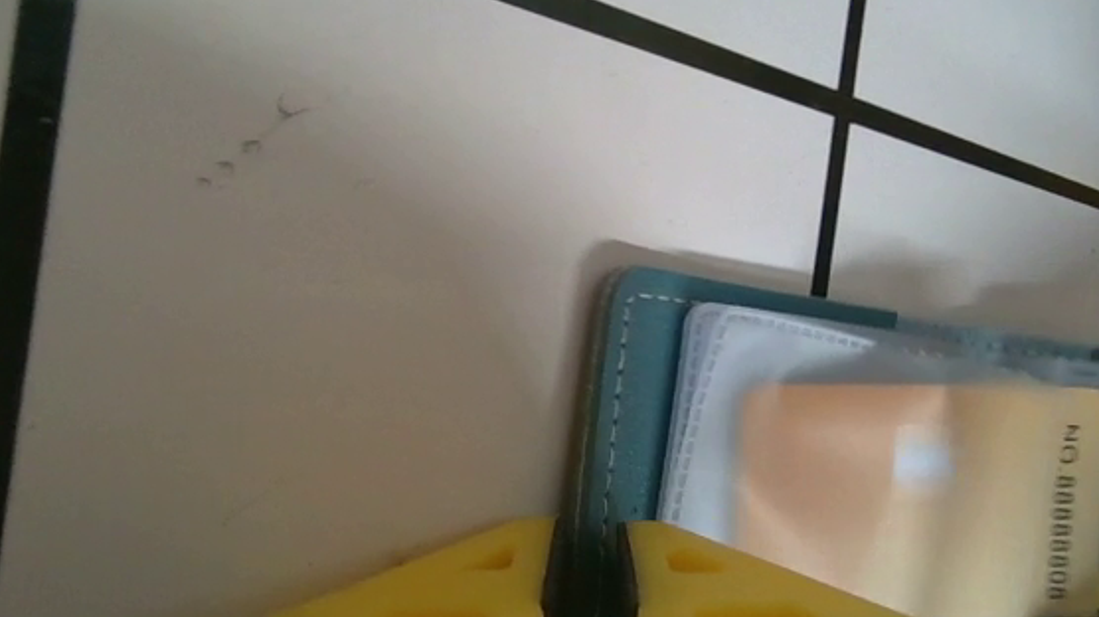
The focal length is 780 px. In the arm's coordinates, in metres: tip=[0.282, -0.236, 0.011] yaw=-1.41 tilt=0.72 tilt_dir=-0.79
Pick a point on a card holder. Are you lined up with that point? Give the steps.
Card holder: at (615, 386)
Where the gripper would land, going straight down: (593, 556)
Gap right in the picture ≈ 0.004 m
Gap up in the picture ≈ 0.020 m
Picture right, in the arm's axes = (cos(yaw), sin(yaw)) = (cos(-1.41), sin(-1.41)) = (0.160, -0.987)
Picture up, in the arm's axes = (-sin(yaw), cos(yaw)) = (0.987, 0.160)
Move = gap right × picture right + gap up × picture up = 0.004 × (0.160, -0.987) + 0.020 × (0.987, 0.160) = (0.020, -0.001) m
New position = tip + move = (0.282, -0.236) + (0.020, -0.001) = (0.302, -0.237) m
Distance to move = √(0.020² + (-0.001)²) = 0.02002 m
Lined up (within 0.02 m)? 0.02002 ≥ 0.02, so no
